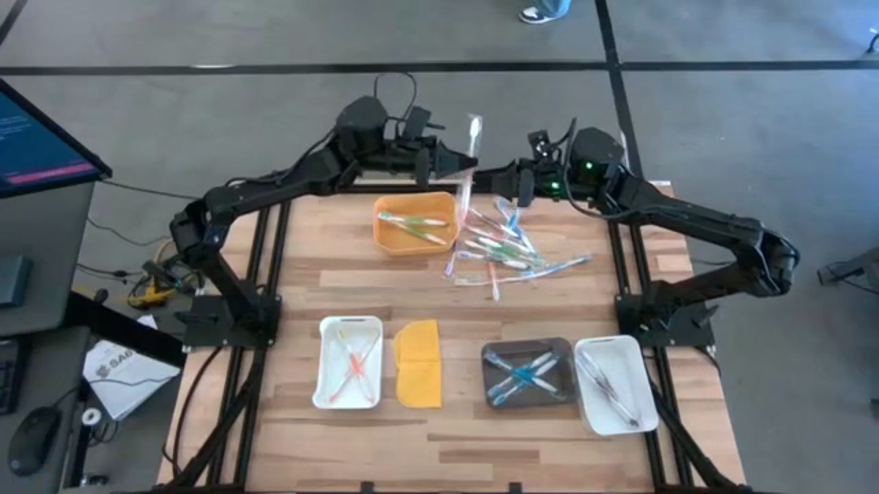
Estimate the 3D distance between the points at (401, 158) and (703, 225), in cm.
48.2
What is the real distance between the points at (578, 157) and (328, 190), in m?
0.40
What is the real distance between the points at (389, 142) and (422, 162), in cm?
10.4
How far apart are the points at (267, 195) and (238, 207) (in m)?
0.05
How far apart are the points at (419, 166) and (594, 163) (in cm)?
26.0
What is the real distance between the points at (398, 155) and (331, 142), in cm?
11.7
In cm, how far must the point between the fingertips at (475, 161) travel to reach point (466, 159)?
2.0
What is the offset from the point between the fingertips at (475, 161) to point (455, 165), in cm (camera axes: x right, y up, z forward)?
-3.6, -0.9, -1.0
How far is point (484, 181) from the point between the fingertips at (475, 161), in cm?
4.5
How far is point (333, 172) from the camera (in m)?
0.71
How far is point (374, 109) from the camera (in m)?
0.67
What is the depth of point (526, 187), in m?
0.66
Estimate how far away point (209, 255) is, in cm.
69.9
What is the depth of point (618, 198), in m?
0.69
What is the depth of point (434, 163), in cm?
72.4
